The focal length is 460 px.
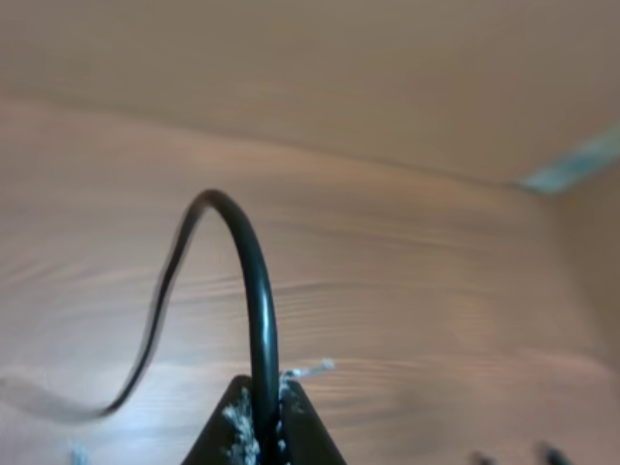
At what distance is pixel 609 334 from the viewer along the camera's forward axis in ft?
3.218

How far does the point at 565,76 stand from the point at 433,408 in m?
0.587

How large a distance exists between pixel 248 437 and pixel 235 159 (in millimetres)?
704

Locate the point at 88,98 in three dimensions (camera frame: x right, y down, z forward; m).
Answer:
(-0.319, -0.193, 0.642)

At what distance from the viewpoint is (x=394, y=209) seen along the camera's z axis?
88.0 centimetres

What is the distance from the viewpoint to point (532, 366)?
86.6 centimetres

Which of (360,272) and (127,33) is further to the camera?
(360,272)

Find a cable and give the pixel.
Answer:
(265, 307)

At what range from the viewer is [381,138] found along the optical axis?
866 mm

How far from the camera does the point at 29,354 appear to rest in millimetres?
478

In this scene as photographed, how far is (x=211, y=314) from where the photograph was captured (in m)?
0.605

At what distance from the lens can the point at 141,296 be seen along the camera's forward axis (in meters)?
0.570

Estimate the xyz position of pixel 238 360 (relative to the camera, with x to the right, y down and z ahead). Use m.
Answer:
(-0.094, 0.166, 0.594)

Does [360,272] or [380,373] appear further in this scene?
[360,272]

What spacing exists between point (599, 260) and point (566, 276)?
70 mm

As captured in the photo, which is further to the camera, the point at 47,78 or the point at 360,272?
the point at 360,272

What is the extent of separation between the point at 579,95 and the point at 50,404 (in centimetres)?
95.1

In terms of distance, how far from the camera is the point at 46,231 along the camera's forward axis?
21.50 inches
